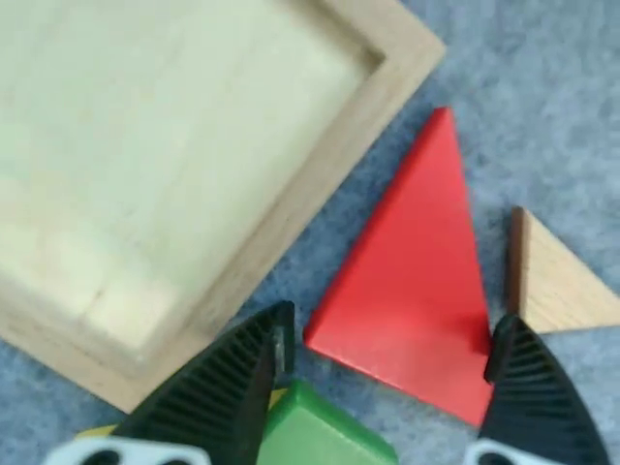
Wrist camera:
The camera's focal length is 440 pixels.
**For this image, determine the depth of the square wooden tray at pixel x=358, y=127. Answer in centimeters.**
11.0

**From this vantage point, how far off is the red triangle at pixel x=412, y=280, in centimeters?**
11.6

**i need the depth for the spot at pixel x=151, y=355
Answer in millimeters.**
123

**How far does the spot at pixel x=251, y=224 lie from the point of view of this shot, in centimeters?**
11.5

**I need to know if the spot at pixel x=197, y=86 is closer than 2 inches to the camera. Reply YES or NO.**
NO

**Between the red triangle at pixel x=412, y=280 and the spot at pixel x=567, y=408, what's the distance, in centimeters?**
4.5

